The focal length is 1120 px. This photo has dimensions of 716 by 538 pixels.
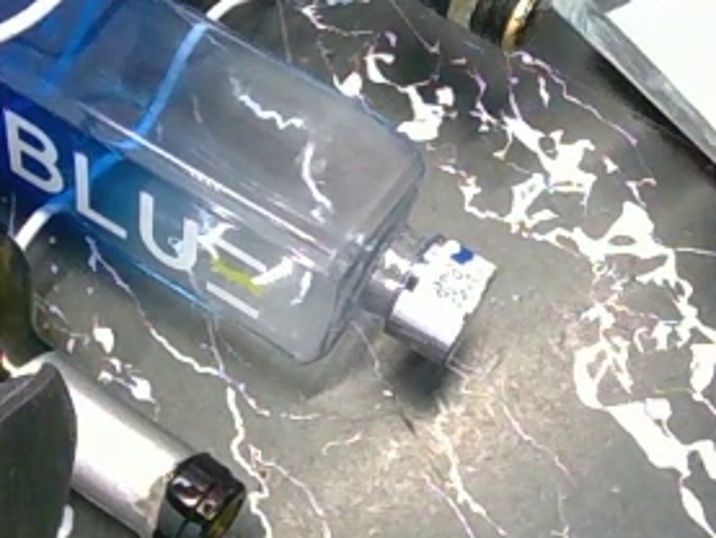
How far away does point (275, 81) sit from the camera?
13.14 inches

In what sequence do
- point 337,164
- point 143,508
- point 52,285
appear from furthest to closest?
point 52,285 > point 337,164 > point 143,508

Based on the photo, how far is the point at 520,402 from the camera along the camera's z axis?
0.366m

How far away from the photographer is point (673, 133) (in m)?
0.403

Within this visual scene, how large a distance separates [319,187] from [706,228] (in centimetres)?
14.9

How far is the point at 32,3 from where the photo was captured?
13.08 inches

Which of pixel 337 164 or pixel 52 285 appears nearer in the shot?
pixel 337 164

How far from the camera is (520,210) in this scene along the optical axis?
389 mm

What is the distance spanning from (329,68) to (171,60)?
89mm

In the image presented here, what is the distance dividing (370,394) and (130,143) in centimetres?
11.4

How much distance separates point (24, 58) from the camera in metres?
0.323

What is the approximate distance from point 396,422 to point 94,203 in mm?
118

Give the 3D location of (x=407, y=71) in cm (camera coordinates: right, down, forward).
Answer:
(1.8, -7.2, 40.9)

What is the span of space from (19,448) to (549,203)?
0.924 feet

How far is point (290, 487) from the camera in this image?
35.8 cm

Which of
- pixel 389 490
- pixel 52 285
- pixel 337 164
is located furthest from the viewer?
pixel 52 285

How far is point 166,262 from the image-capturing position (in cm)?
34.2

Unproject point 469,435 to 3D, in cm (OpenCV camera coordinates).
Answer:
(3.6, 5.4, 36.2)

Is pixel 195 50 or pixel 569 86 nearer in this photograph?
pixel 195 50

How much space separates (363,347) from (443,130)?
0.085 m

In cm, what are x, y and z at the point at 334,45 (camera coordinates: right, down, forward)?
(-0.8, -8.2, 41.2)

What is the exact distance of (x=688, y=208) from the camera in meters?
0.388
